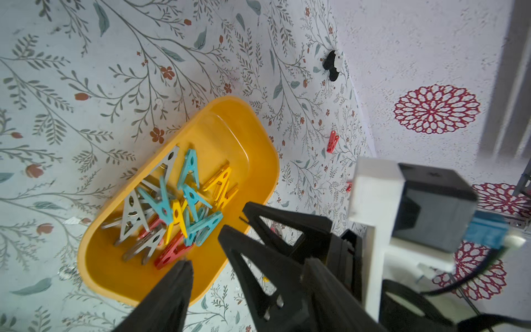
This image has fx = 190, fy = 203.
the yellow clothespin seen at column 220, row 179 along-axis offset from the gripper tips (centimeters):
19.0
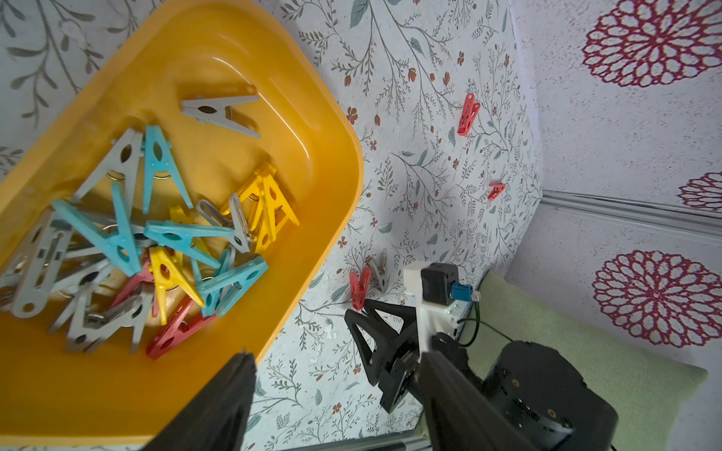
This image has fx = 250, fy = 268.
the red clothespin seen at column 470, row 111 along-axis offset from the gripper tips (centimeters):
36.3
